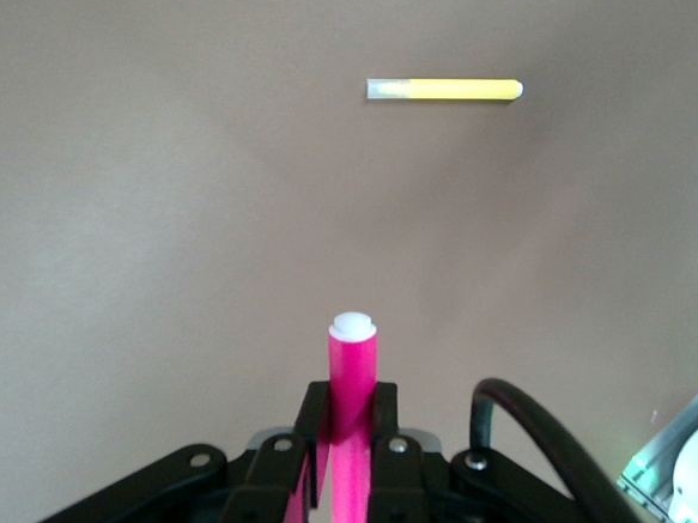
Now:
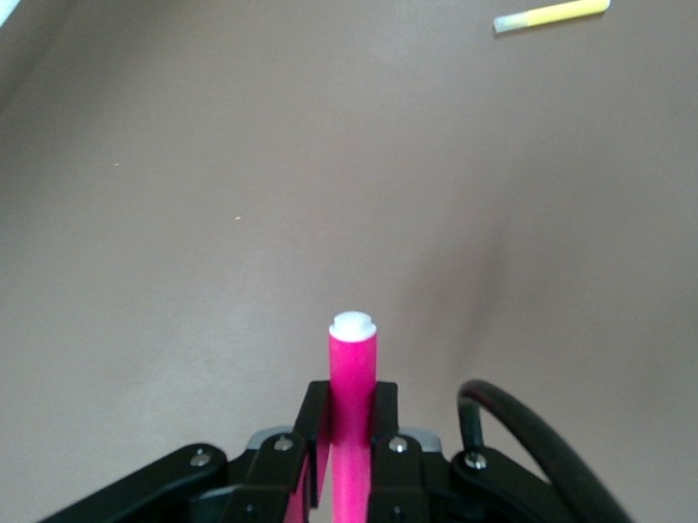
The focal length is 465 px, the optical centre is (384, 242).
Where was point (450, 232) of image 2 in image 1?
[250, 330]
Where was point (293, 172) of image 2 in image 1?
[62, 230]
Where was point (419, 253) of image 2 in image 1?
[209, 346]
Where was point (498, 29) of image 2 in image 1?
[370, 94]
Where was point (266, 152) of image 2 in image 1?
[25, 197]
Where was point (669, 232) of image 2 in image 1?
[494, 367]
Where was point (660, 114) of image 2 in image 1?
[532, 241]
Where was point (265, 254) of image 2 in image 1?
[16, 319]
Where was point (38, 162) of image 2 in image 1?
out of view
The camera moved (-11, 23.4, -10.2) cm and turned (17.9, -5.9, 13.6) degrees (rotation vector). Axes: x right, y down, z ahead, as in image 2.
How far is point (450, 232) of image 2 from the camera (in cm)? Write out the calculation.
In image 1: (250, 330)
Lens distortion: small
Corrected for the turn = (250, 330) rotated by (-17.9, 5.9, -13.6) degrees = (332, 518)
Disparity in y = 518 - 232 = 286 px
Pixels from centre = 518 - 242 = 276 px
Depth = (focal length * move down - pixels from centre * move ahead) / disparity = (465 * 23.4 - 276 * (-10.2)) / 286 = (10881 - (-2815.2)) / 286 = 13696.2 / 286 = 47.9 cm
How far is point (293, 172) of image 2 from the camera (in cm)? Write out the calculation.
In image 1: (62, 230)
Lens distortion: small
Corrected for the turn = (62, 230) rotated by (-17.9, 5.9, -13.6) degrees = (133, 446)
Disparity in y = 446 - 172 = 274 px
Pixels from centre = 446 - 242 = 204 px
Depth = (focal length * move down - pixels from centre * move ahead) / disparity = (465 * 23.4 - 204 * (-10.2)) / 274 = (10881 - (-2080.8)) / 274 = 12961.8 / 274 = 47.3 cm
